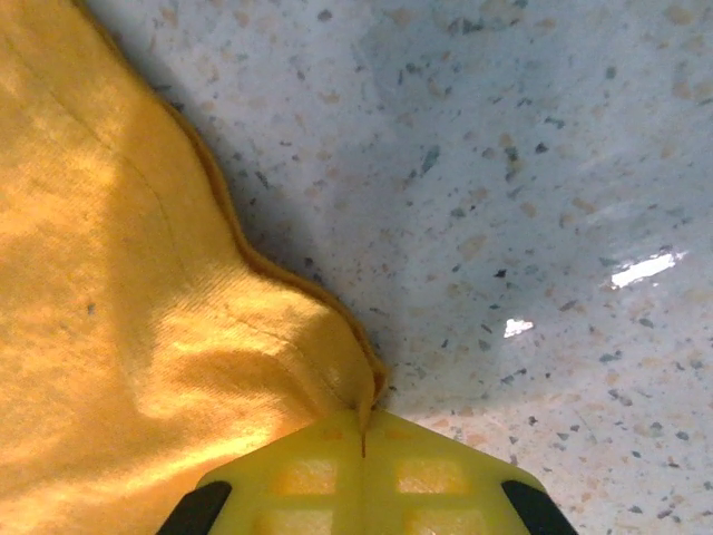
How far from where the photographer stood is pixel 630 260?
7.1 centimetres

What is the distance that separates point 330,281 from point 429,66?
0.136 feet

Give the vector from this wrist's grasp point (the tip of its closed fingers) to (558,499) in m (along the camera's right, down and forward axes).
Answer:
(0.045, 0.018, 0.007)

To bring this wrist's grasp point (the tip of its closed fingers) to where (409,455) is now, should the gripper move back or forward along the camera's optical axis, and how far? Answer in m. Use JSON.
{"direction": "back", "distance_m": 0.022}

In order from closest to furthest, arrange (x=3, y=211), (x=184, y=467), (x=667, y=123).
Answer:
(x=667, y=123) → (x=3, y=211) → (x=184, y=467)

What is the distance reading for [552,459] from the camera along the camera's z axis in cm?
9.5

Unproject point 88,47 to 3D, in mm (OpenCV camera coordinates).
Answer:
(-44, -36, 70)

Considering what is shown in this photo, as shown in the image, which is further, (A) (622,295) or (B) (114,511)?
(B) (114,511)

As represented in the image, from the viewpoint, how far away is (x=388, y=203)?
0.07 m

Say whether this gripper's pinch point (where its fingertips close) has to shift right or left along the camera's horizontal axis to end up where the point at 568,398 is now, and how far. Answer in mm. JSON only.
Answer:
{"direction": "right", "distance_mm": 41}

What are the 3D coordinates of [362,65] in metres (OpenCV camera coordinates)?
(0.001, -0.031, 0.065)

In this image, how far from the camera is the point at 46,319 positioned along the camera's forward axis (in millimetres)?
102

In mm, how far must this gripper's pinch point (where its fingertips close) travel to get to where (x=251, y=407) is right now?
27

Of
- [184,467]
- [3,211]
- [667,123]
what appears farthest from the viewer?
[184,467]

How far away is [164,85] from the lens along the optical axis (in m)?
0.07

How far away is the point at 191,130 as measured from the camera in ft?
0.24

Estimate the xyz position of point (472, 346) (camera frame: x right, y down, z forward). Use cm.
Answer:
(2.2, 1.4, 8.5)

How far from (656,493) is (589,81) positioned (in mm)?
88

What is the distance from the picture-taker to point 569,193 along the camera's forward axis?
68mm

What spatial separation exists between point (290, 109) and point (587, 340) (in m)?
0.07

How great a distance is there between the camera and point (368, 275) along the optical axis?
0.08 metres

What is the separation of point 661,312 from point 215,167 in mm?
81

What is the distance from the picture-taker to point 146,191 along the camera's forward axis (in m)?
0.08

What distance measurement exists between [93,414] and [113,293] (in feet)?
0.14

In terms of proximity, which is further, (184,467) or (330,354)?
(184,467)

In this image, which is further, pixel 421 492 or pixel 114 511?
pixel 114 511
